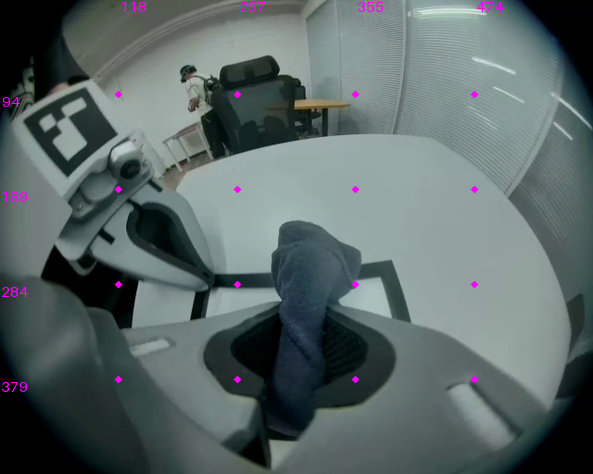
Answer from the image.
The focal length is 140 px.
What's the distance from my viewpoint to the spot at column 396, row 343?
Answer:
43 mm
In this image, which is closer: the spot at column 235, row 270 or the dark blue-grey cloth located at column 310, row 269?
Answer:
the dark blue-grey cloth located at column 310, row 269
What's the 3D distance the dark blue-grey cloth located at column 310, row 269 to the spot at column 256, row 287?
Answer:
66 mm
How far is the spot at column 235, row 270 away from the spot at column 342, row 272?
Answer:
110 mm
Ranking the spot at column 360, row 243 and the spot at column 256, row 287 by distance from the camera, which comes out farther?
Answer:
the spot at column 360, row 243
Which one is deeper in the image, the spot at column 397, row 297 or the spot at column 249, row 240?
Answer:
the spot at column 249, row 240
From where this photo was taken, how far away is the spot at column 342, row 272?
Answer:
105 mm
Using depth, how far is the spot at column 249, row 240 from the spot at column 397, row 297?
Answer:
169 mm
